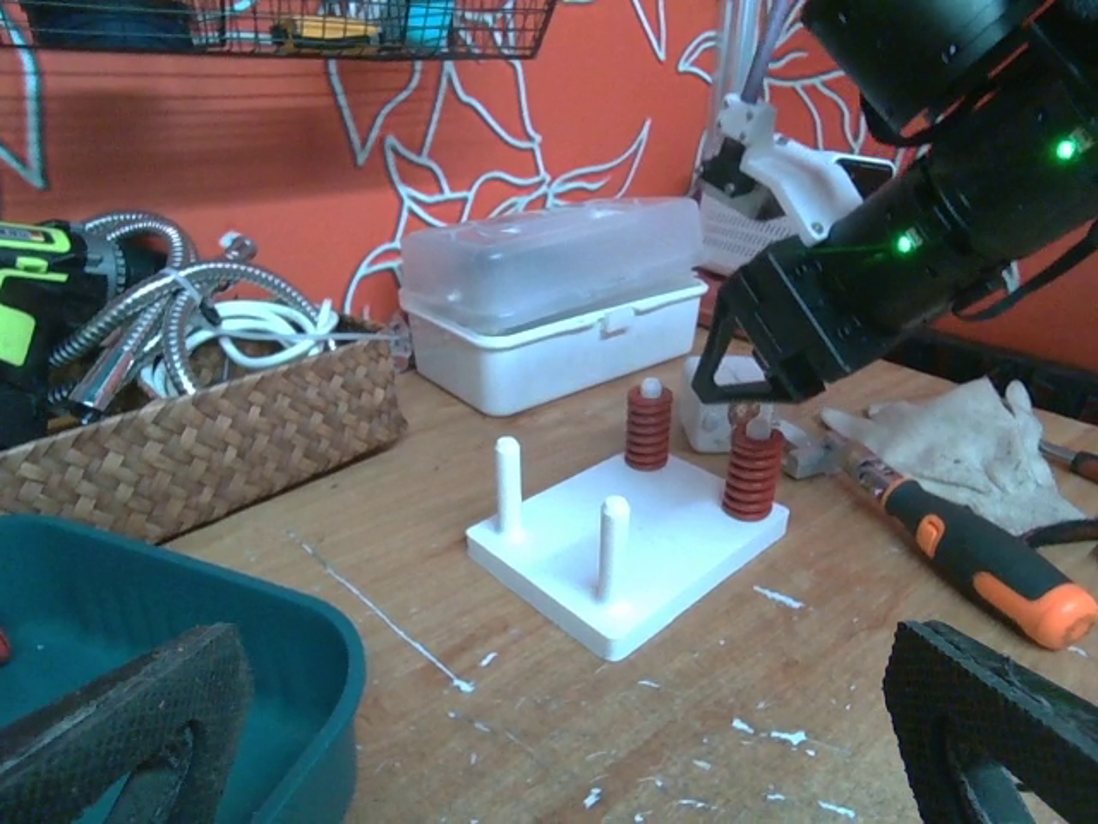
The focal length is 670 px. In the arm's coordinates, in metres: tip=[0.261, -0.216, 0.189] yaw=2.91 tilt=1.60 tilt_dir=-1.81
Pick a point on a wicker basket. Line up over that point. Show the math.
Wicker basket: pixel (158, 471)
Where the gripper would land: below the image
Error right in the image ≈ -0.231 m
Error up in the image ≈ 0.256 m
Image right, in the arm's axes = (cos(yaw), sin(yaw)) = (cos(2.91), sin(2.91)) = (-0.973, 0.230)
Image up, in the arm's axes = (-sin(yaw), cos(yaw)) = (-0.230, -0.973)
Move = error right × image right + error up × image up = -0.231 × (-0.973, 0.230) + 0.256 × (-0.230, -0.973) = (0.166, -0.302) m
Goal = tip + move = (0.261, -0.216) + (0.166, -0.302) = (0.427, -0.518) m
Length of the move = √(0.166² + (-0.302)²) = 0.345 m
Lined up already (within 0.02 m)? 0.345 ≥ 0.02, so no
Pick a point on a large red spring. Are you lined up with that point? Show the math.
Large red spring: pixel (649, 399)
Where the gripper would land: below the image
Error right in the image ≈ 0.053 m
Error up in the image ≈ 0.326 m
Image right, in the arm's axes = (cos(yaw), sin(yaw)) = (cos(2.91), sin(2.91)) = (-0.973, 0.230)
Image up, in the arm's axes = (-sin(yaw), cos(yaw)) = (-0.230, -0.973)
Move = error right × image right + error up × image up = 0.053 × (-0.973, 0.230) + 0.326 × (-0.230, -0.973) = (-0.127, -0.305) m
Goal = tip + move = (0.261, -0.216) + (-0.127, -0.305) = (0.134, -0.521) m
Length of the move = √((-0.127)² + (-0.305)²) = 0.330 m
Lined up (within 0.02 m)? 0.330 ≥ 0.02, so no
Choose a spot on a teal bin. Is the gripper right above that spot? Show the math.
Teal bin: pixel (90, 596)
Where the gripper would land: below the image
Error right in the image ≈ -0.225 m
Error up in the image ≈ 0.176 m
Image right, in the arm's axes = (cos(yaw), sin(yaw)) = (cos(2.91), sin(2.91)) = (-0.973, 0.230)
Image up, in the arm's axes = (-sin(yaw), cos(yaw)) = (-0.230, -0.973)
Move = error right × image right + error up × image up = -0.225 × (-0.973, 0.230) + 0.176 × (-0.230, -0.973) = (0.178, -0.223) m
Goal = tip + move = (0.261, -0.216) + (0.178, -0.223) = (0.439, -0.439) m
Length of the move = √(0.178² + (-0.223)²) = 0.285 m
Lined up (within 0.02 m)? 0.285 ≥ 0.02, so no
